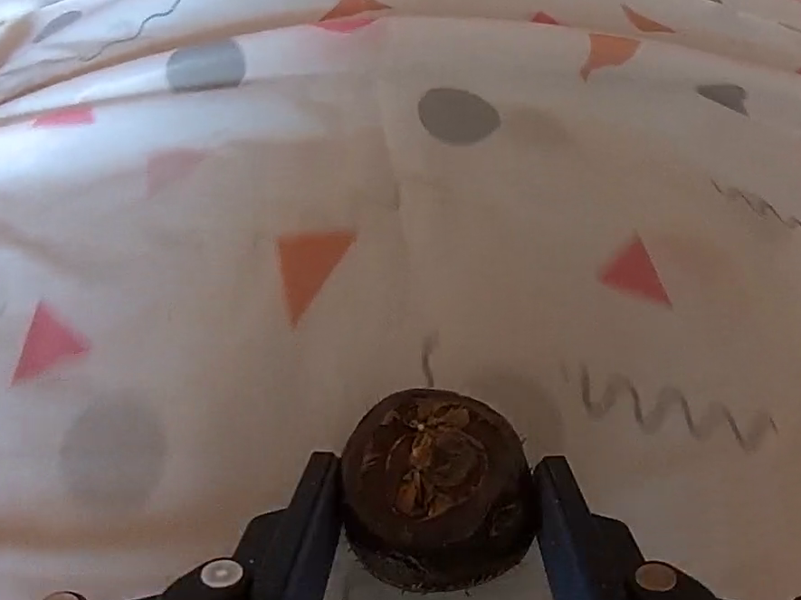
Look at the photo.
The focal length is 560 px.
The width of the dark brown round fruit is 1.4 inches.
